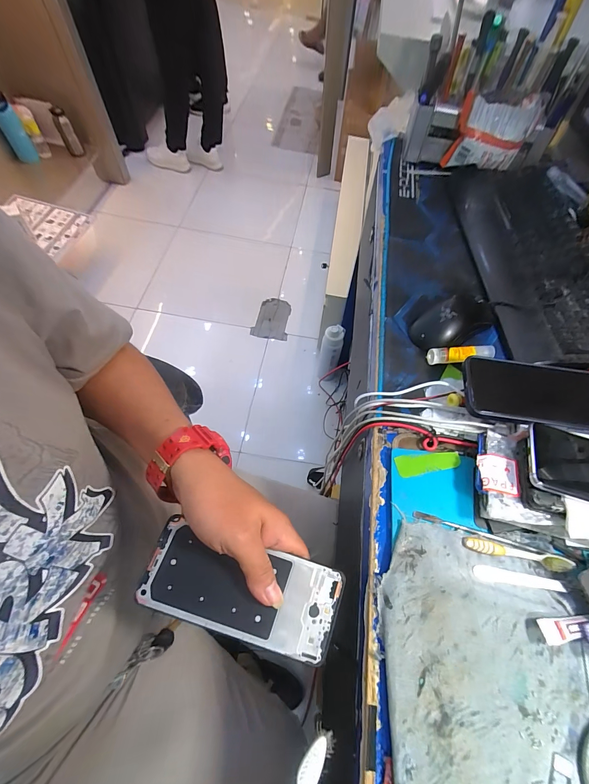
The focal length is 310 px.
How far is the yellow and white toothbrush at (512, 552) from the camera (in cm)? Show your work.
Opposite edges: (461, 540), (575, 567)
True span across the line of sight: about 11.3 cm
Apparent span = sqrt((575 - 461)^2 + (567 - 540)^2) = 117 px
Depth = focal length * true span / apparent span = 310 * 11.3 / 117 = 29.9 cm
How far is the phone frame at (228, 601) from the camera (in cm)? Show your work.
Opposite edges: (151, 559), (335, 621)
True span across the line of sight: about 15.7 cm
Apparent span = sqrt((335 - 151)^2 + (621 - 559)^2) = 194 px
Depth = focal length * true span / apparent span = 310 * 15.7 / 194 = 25.1 cm
